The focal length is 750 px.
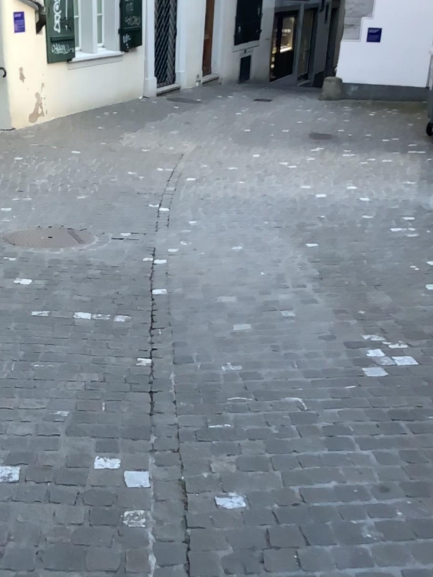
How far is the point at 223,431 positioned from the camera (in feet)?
9.25

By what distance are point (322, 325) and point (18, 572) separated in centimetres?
237

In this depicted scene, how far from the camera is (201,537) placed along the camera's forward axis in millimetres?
2161

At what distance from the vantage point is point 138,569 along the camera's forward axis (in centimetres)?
201

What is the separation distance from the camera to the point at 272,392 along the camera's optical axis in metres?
3.17

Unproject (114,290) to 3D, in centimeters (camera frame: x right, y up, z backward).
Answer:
(-62, -1, -451)

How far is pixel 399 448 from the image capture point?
8.83 ft

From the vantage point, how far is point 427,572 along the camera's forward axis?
2.03 meters

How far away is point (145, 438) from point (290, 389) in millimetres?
752

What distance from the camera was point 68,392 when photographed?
10.1 feet

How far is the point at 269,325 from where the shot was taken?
3.98m

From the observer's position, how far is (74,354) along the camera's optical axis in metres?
3.49

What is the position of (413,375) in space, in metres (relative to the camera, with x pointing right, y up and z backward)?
(0.87, -0.38, -3.35)

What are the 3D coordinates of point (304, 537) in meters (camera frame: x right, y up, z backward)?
(0.25, -0.72, -2.17)
